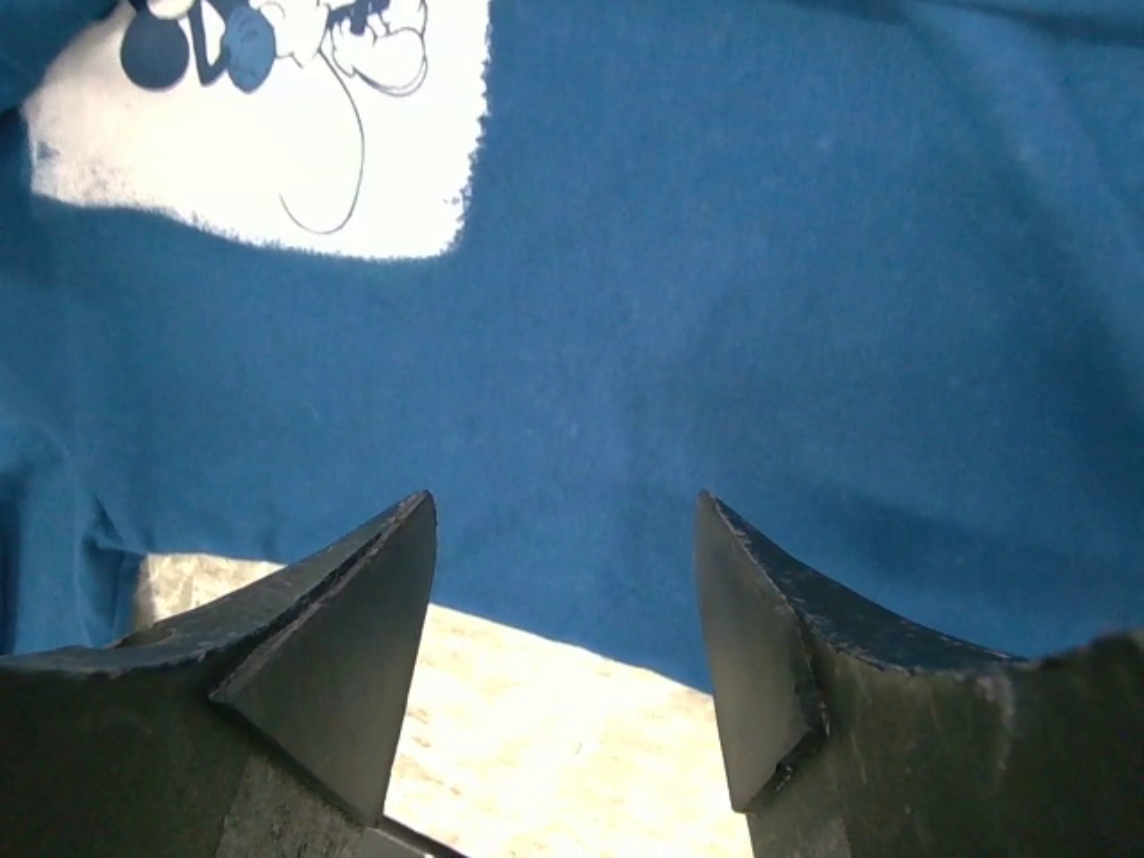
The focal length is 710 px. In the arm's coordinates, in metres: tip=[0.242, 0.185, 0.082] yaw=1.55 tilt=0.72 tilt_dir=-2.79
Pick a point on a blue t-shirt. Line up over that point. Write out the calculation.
Blue t-shirt: pixel (558, 267)
Spot straight below the gripper: (641, 440)
Offset right in the image ≈ -0.026 m
Offset up in the image ≈ 0.051 m
Image right, in the arm's axes = (cos(yaw), sin(yaw)) = (cos(1.55), sin(1.55)) = (0.021, 1.000)
Image up, in the arm's axes = (-sin(yaw), cos(yaw)) = (-1.000, 0.021)
Move = offset right × image right + offset up × image up = -0.026 × (0.021, 1.000) + 0.051 × (-1.000, 0.021) = (-0.052, -0.025) m
New position = tip + move = (0.242, 0.185) + (-0.052, -0.025) = (0.190, 0.160) m
Distance to move = √((-0.052)² + (-0.025)²) = 0.058 m
Lined up before the move (within 0.02 m)? 0.058 ≥ 0.02, so no
